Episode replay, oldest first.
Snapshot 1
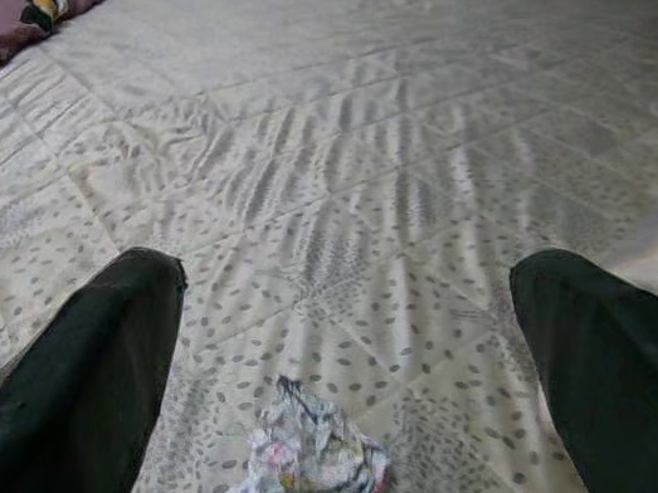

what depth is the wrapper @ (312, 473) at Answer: around 10.6 inches
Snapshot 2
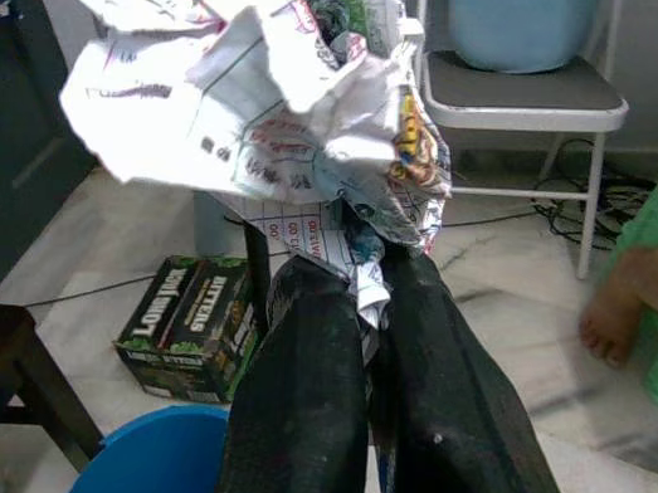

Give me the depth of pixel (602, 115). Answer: around 35.8 inches
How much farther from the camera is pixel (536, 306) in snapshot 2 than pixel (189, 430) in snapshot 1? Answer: 30.6 inches
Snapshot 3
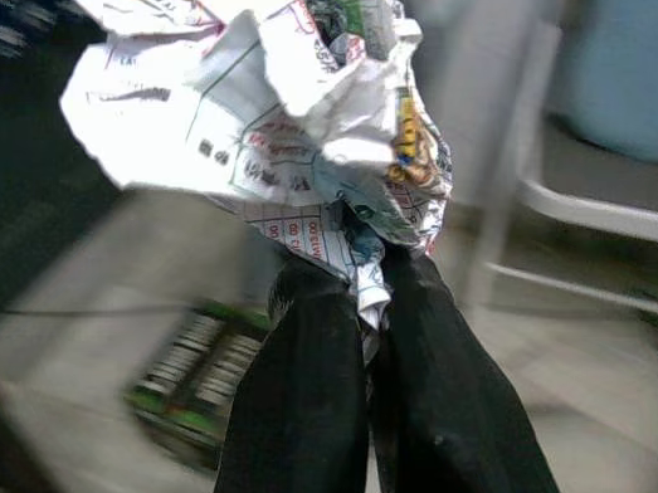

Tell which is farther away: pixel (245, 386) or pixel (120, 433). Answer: pixel (120, 433)
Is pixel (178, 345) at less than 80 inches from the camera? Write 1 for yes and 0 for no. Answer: 1
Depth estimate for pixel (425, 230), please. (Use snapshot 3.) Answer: around 3.4 inches
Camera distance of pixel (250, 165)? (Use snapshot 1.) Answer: around 20.8 inches
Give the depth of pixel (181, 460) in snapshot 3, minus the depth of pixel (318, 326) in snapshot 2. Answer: 30.3 inches
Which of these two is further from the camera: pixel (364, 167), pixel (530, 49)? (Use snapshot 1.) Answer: pixel (530, 49)
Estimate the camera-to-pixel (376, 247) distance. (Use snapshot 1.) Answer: around 17.2 inches
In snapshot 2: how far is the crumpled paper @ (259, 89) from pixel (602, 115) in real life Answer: around 39.3 inches
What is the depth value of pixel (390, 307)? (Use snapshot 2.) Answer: around 2.8 inches
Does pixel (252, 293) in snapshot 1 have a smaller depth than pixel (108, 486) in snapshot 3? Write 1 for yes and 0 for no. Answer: 1
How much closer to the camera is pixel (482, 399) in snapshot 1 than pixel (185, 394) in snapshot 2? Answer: 23.3 inches
